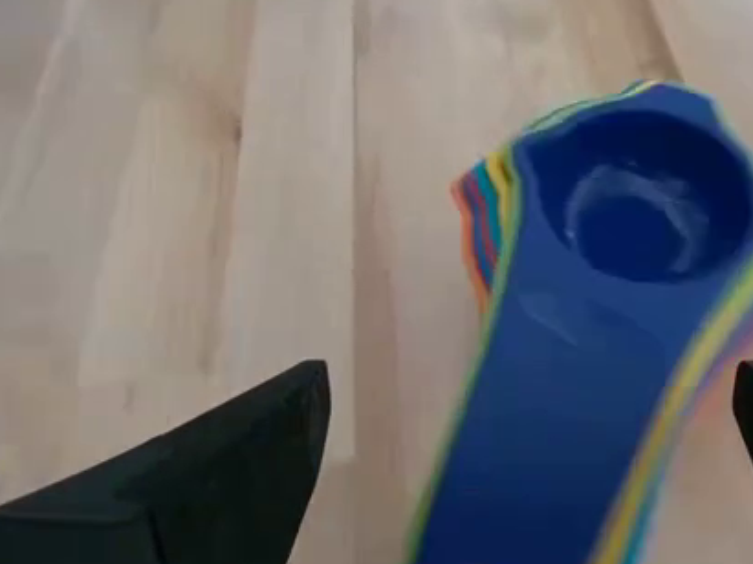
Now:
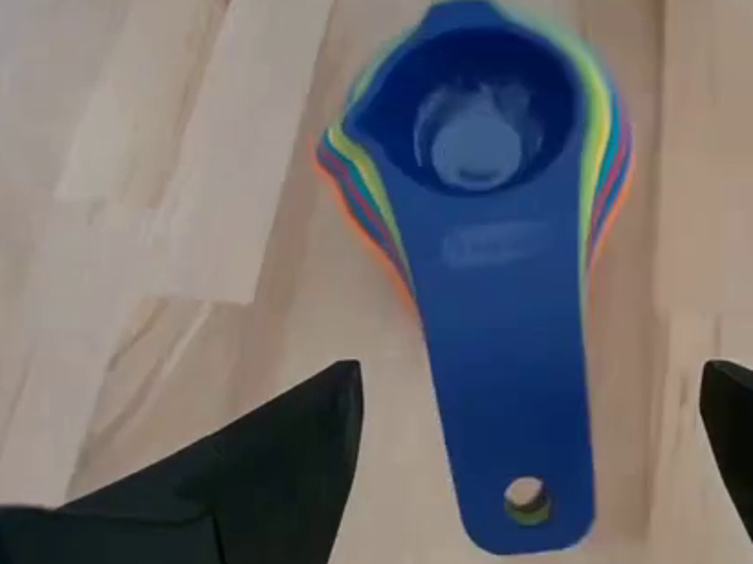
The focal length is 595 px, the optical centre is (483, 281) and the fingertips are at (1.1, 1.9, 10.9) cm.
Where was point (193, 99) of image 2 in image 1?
[225, 245]
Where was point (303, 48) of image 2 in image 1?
[335, 172]
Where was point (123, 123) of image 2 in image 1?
[147, 283]
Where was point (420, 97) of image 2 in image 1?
[588, 167]
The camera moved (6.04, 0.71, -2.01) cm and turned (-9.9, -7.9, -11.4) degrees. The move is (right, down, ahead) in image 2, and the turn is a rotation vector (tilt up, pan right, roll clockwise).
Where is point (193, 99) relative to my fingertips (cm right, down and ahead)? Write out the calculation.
Match in image 1: (225, 245)
Lens distortion: small
With the camera's turn undone = (225, 245) rotated by (9.9, 7.9, 11.4) degrees = (333, 102)
Disparity in x = 333 − 193 = 140 px
Pixels from centre = 333 − 483 = -150 px
Depth = (focal length × move right − pixels from centre × move ahead) ÷ disparity = (595 × 6.04 − (-150) × (-2.01)) ÷ 140 = (3593.8 − 301.5) ÷ 140 = 3292.3 ÷ 140 = 23.5 cm
Right of the camera ≈ -11.6 cm
Down from the camera ≈ -7.3 cm
Offset = (right, down, depth) − fingertips = (-11.6, -7.3, 23.5) − (1.1, 1.9, 10.9) = (-12.7, -9.2, 12.6) cm
Between the fingers? no
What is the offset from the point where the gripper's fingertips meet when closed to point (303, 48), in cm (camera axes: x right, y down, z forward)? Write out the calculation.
Match in image 1: (335, 172)
Lens distortion: small
With the camera's turn undone = (335, 172) rotated by (9.9, 7.9, 11.4) degrees = (449, 45)
Disparity in x = 449 − 303 = 146 px
Pixels from centre = 449 − 483 = -34 px
Depth = (focal length × move right − pixels from centre × move ahead) ÷ disparity = (595 × 6.04 − (-34) × (-2.01)) ÷ 146 = (3593.8 − 68.34) ÷ 146 = 3525.46 ÷ 146 = 24.1 cm
Right of the camera = (x − centre x) × depth ÷ focal length = (303 − 483) × 24.1 ÷ 595 = -7.3 cm
Down from the camera = (y − centre y) × depth ÷ focal length = (48 − 281) × 24.1 ÷ 595 = -9.4 cm
Offset = (right, down, depth) − fingertips = (-7.3, -9.4, 24.1) − (1.1, 1.9, 10.9) = (-8.4, -11.3, 13.2) cm
Between the fingers? no
